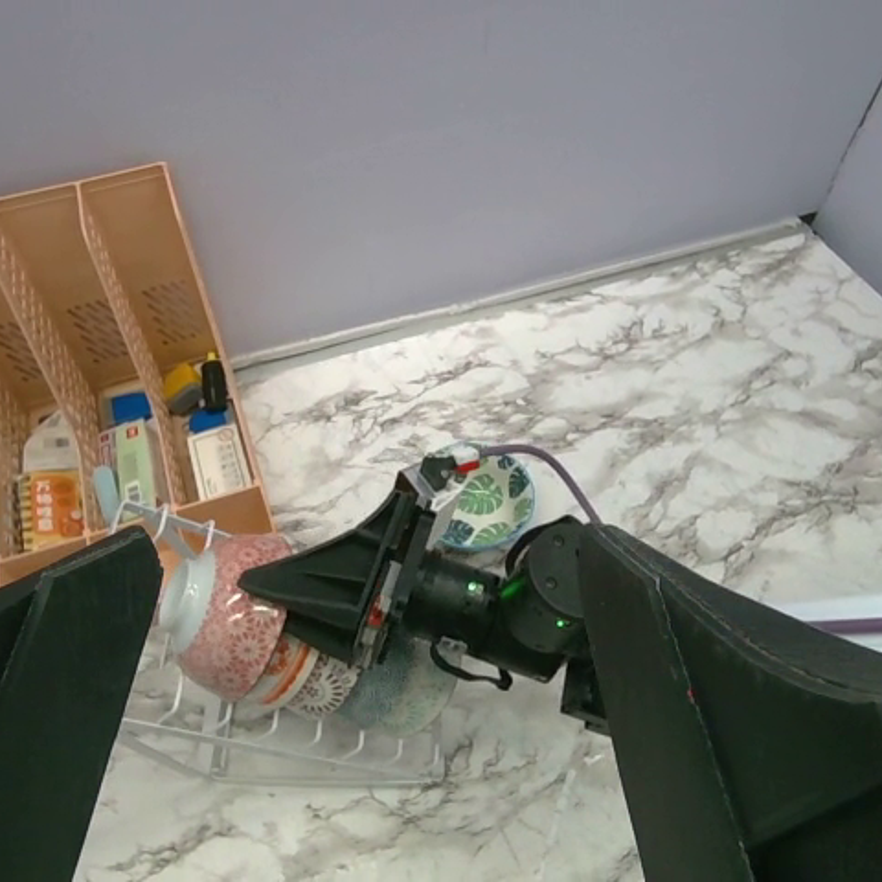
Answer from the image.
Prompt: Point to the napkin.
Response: I can't find the napkin in this picture.

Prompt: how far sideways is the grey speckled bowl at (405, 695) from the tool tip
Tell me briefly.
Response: Best guess: 1.1 centimetres right.

